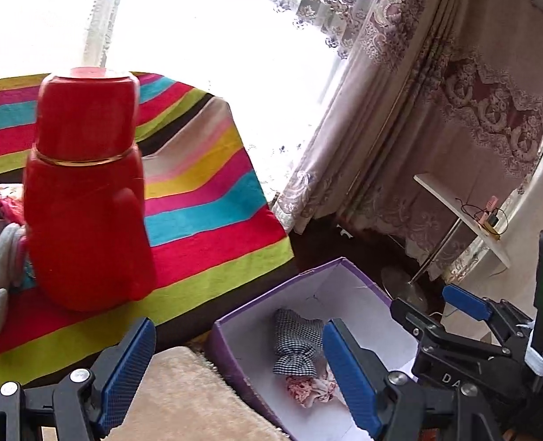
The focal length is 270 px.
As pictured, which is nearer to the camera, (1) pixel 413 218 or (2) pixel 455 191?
(2) pixel 455 191

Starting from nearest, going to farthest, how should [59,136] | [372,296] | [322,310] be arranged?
1. [59,136]
2. [372,296]
3. [322,310]

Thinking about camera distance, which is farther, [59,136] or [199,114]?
[199,114]

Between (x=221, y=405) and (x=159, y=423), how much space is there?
5.4 cm

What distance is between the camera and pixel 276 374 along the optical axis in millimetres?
345

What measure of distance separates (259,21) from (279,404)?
1034 mm

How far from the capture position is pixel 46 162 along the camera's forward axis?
0.15 m

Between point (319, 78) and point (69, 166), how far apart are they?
1241 millimetres

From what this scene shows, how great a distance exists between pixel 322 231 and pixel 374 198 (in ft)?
1.40

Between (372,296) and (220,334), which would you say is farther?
(372,296)

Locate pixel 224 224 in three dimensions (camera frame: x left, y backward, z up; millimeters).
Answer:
(78, -452, -7)

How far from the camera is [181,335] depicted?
0.874 ft

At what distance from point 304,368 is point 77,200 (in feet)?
1.12

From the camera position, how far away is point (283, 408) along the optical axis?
12.66 inches

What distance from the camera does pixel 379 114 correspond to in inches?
53.74

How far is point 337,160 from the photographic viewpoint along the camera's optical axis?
4.124 feet

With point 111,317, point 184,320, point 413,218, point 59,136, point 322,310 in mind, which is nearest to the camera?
point 59,136

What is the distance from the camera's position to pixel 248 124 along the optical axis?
1084 millimetres

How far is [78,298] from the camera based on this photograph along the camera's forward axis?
20.9 centimetres

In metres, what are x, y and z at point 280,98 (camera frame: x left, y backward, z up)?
(-0.049, -1.095, 0.524)

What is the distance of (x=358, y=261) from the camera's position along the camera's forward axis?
172.7 cm

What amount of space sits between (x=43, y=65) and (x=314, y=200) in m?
1.26

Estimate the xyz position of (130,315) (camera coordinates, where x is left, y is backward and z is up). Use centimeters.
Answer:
(15.1, -25.4, -10.1)
